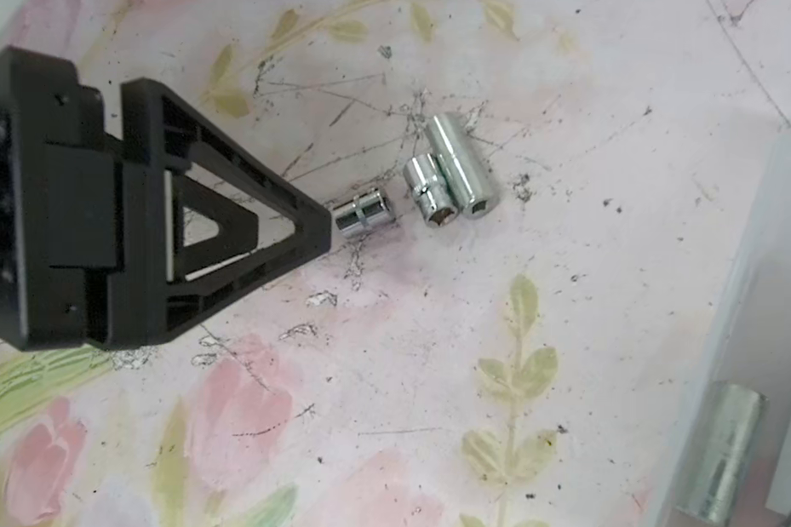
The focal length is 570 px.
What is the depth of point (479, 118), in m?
0.282
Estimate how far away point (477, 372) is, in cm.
25.8
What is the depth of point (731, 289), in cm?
23.1
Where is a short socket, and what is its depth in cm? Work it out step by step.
Position in the image: (420, 171)
Endpoints: (416, 157), (442, 225)
Size in pixels = √((442 - 416)² + (225 - 157)²) = 73 px
Physical size ≈ 3.2 cm
Depth = focal length · physical size / size in pixels = 570 · 3.2 / 73 = 25.0 cm
